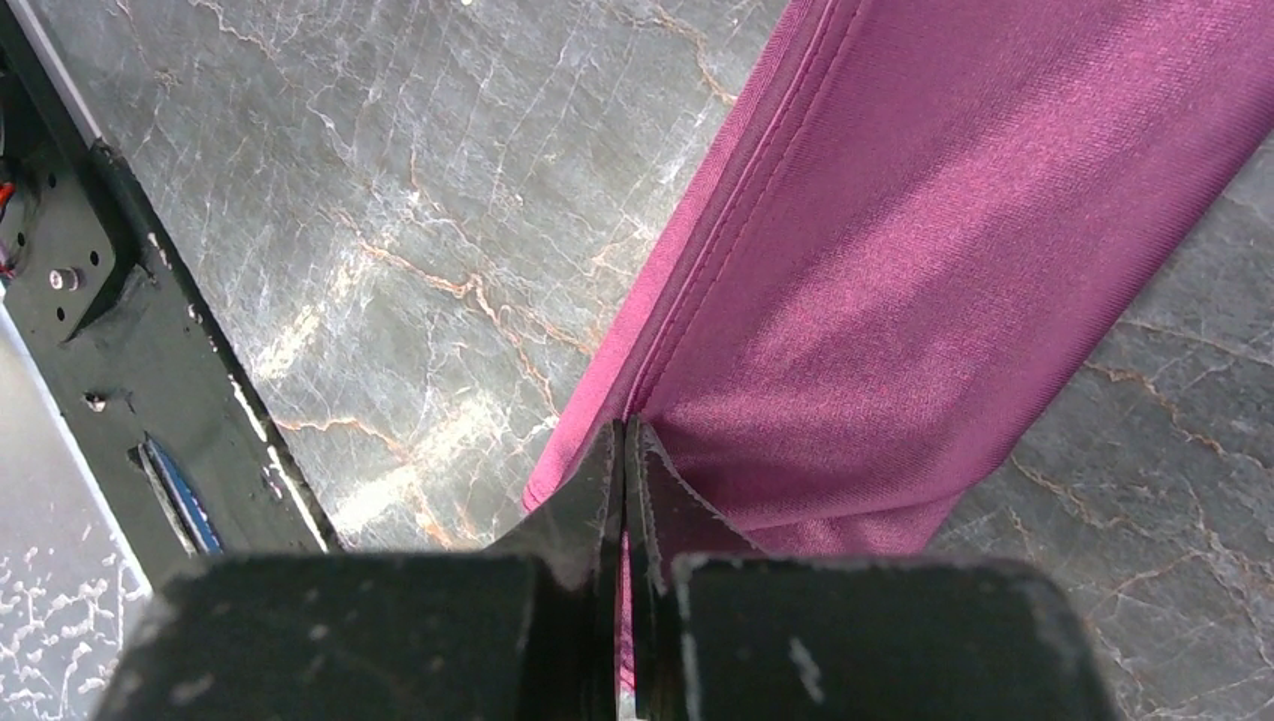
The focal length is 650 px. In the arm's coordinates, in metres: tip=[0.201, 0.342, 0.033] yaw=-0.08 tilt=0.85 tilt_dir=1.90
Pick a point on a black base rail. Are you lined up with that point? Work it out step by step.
Black base rail: at (135, 376)
Going straight down, the gripper lands at: (668, 414)
Error right in the picture ~ -0.243 m
Error up in the picture ~ -0.006 m (as if seen from straight overhead; perspective puts the point's pixel above the landing spot)
Picture right, in the arm's axes = (cos(yaw), sin(yaw)) = (cos(-0.08), sin(-0.08)) = (0.997, -0.080)
Picture up, in the arm's axes = (-sin(yaw), cos(yaw)) = (0.080, 0.997)
Move = error right * picture right + error up * picture up = -0.243 * (0.997, -0.080) + (-0.006) * (0.080, 0.997) = (-0.243, 0.013) m
Goal = tip + move = (0.201, 0.342) + (-0.243, 0.013) = (-0.042, 0.355) m
Length of the move = sqrt((-0.243)**2 + 0.013**2) = 0.243 m
Lined up (within 0.02 m)? 0.243 >= 0.02, so no
